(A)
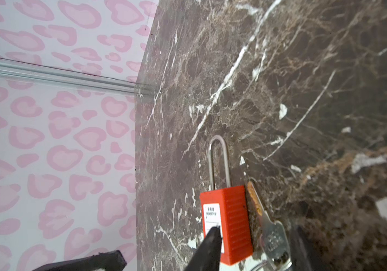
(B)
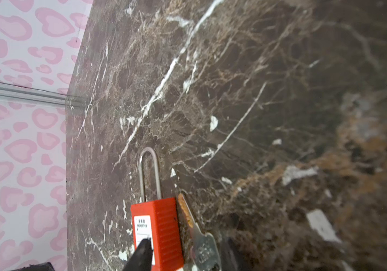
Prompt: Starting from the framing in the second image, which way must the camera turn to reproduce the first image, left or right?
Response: Left

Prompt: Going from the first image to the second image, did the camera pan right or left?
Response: Right

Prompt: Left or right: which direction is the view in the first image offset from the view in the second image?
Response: Left

